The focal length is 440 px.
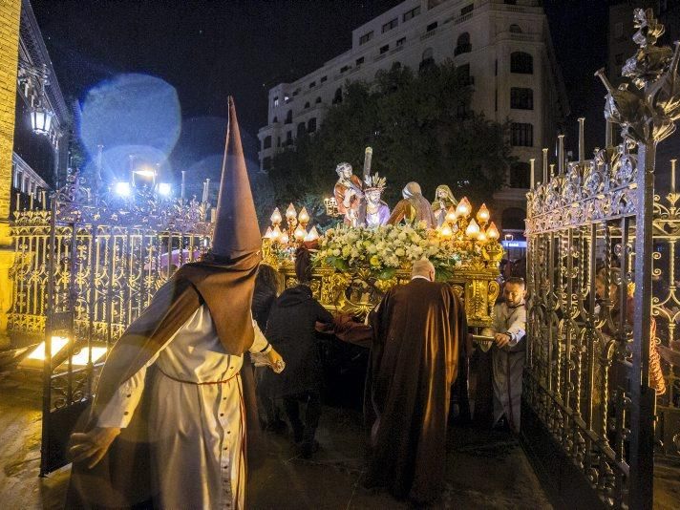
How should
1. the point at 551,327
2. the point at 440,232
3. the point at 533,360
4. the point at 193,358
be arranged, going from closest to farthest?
the point at 193,358 < the point at 551,327 < the point at 533,360 < the point at 440,232

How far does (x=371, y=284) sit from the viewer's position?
19.9ft

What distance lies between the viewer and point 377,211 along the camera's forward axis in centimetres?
692

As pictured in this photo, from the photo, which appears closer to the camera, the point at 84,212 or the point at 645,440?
the point at 645,440

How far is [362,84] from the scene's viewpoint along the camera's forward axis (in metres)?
28.8

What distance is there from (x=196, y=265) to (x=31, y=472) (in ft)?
10.9

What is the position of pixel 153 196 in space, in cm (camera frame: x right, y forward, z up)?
(-243, 574, 77)

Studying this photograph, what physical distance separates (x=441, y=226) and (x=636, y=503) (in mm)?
4215

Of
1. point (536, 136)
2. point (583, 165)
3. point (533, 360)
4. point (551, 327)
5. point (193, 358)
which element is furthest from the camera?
point (536, 136)

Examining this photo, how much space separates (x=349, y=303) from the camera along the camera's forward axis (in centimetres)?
638

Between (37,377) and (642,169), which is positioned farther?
(37,377)

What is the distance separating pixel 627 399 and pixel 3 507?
4.88 meters

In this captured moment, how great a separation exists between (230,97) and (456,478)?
4130mm

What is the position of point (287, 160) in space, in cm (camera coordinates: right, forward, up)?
(-377, 3196, 681)

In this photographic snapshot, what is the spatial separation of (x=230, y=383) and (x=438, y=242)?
12.6 ft

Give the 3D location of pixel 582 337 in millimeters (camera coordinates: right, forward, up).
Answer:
(1994, 3669, -680)

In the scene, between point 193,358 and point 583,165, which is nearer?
point 193,358

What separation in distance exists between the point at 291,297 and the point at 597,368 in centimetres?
430

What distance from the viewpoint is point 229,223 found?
277cm

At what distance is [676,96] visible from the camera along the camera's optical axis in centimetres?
261

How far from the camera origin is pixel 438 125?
84.0 ft

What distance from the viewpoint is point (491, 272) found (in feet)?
18.8

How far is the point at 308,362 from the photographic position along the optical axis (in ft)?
15.9
